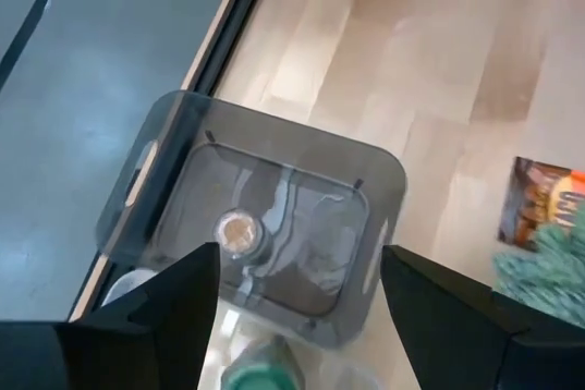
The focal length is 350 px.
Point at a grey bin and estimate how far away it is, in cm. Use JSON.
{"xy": [231, 169], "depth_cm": 33.5}
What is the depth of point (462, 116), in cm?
32.6
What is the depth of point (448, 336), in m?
0.073
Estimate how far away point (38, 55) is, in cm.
139.2
